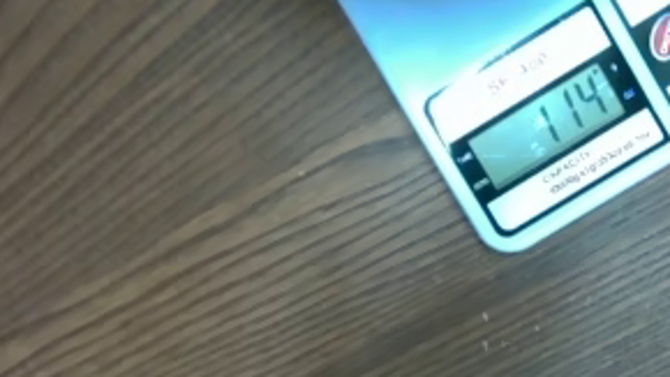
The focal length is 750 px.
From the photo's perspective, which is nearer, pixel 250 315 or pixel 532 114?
pixel 532 114

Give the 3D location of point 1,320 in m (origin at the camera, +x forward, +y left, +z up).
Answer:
(0.320, 0.128, -0.053)

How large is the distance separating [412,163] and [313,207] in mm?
41

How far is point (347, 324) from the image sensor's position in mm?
285

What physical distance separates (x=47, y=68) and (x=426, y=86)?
15.3 cm

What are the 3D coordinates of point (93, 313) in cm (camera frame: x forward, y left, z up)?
(31.1, 9.2, -4.9)

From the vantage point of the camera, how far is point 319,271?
0.288 m

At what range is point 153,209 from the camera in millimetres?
306

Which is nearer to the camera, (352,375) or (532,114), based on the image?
(532,114)

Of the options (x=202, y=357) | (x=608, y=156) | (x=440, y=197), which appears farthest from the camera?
(x=202, y=357)

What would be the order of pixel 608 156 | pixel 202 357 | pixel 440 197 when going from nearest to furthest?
pixel 608 156, pixel 440 197, pixel 202 357

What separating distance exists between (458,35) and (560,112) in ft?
0.142

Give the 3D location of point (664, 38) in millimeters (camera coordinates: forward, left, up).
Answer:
(242, -111, 51)

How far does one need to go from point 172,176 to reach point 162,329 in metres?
0.059

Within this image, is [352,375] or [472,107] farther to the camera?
[352,375]

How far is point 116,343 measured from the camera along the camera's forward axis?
30.8 centimetres

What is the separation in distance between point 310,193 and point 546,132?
0.301 feet

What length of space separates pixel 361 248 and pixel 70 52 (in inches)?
5.38

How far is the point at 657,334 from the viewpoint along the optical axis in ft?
0.840

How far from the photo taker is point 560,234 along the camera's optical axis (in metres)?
0.266

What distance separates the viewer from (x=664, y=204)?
0.843ft

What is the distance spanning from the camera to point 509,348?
0.270m

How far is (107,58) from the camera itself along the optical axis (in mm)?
313
